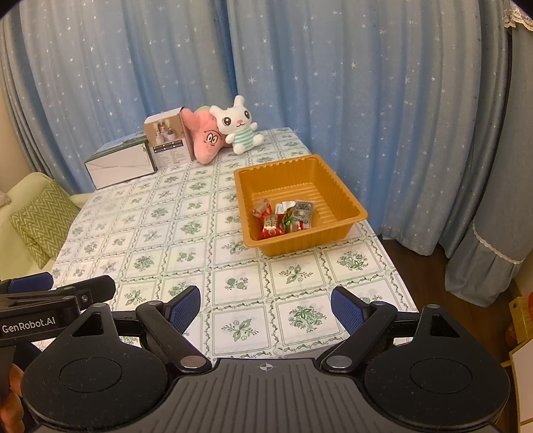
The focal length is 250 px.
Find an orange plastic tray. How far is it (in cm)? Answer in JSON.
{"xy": [304, 178], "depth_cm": 61.5}
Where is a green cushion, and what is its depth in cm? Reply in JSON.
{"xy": [52, 203], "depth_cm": 107.7}
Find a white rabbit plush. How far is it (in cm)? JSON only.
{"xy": [234, 121], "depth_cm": 74.3}
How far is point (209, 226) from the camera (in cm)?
54.9
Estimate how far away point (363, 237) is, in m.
0.454
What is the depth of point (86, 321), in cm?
6.7
